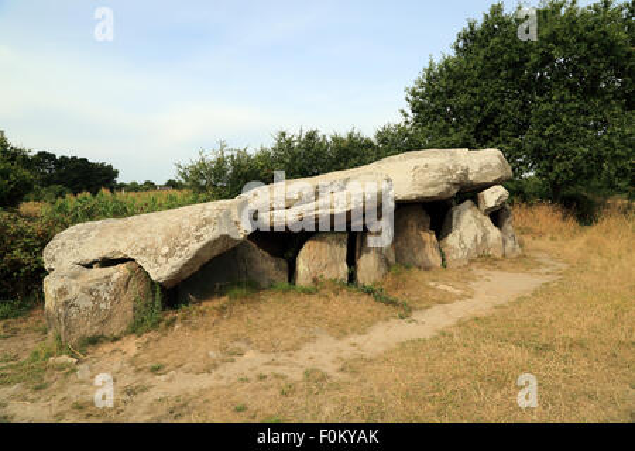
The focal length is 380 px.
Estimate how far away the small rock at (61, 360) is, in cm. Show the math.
Edges: (49, 359), (78, 360)
Physical span ~ 37.2 cm
Apparent span = sqrt((78 - 49)**2 + (360 - 359)**2) = 29 px
Distance = focal length * physical span / apparent span = 380 * 37.2 / 29 = 487.4 cm
